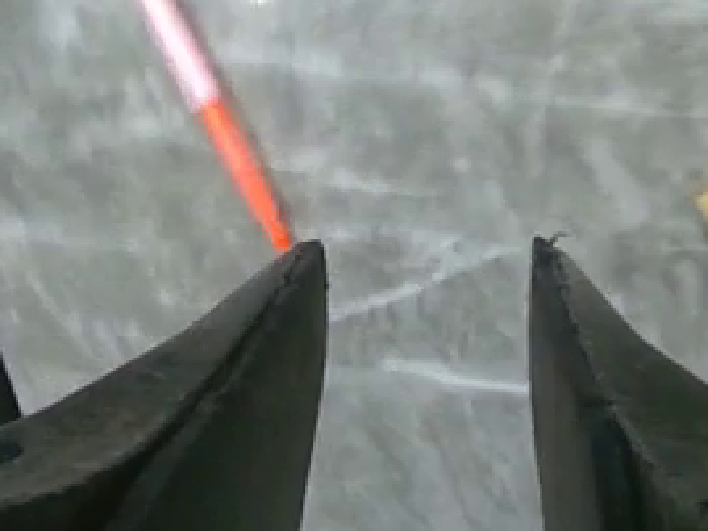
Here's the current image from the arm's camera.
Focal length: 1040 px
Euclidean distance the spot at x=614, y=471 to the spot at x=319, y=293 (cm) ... 8
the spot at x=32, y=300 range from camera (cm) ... 30
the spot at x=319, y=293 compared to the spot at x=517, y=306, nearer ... spot at x=319, y=293
